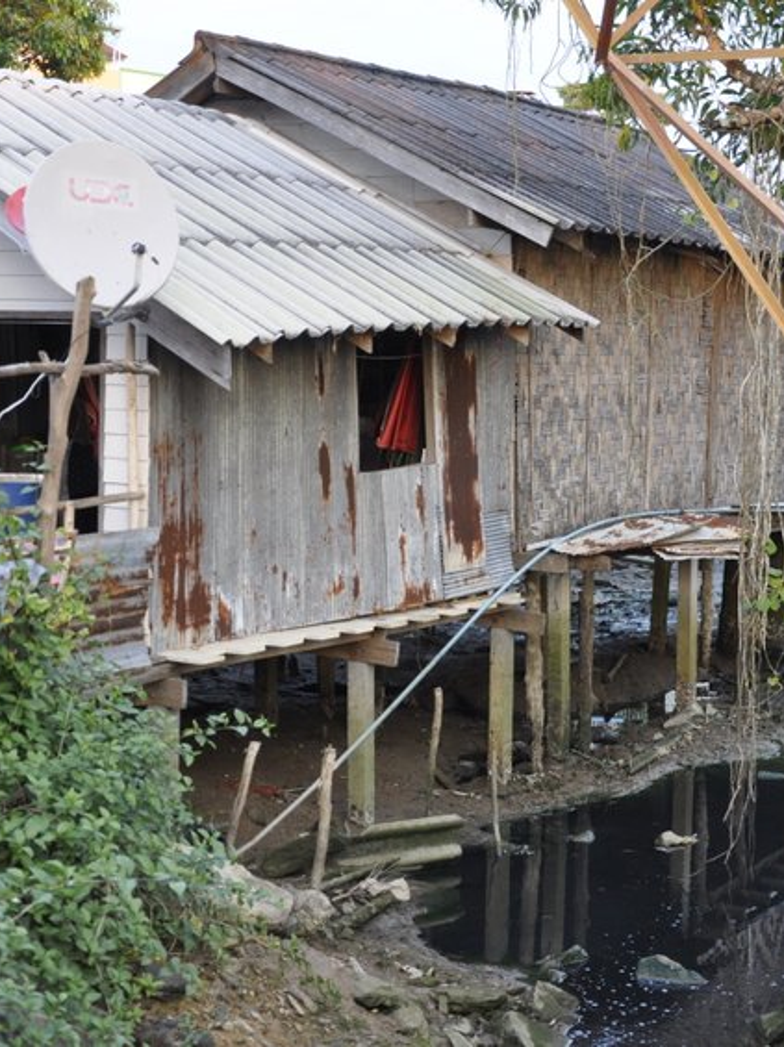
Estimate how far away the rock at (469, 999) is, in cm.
882.0
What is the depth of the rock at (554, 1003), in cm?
926.6
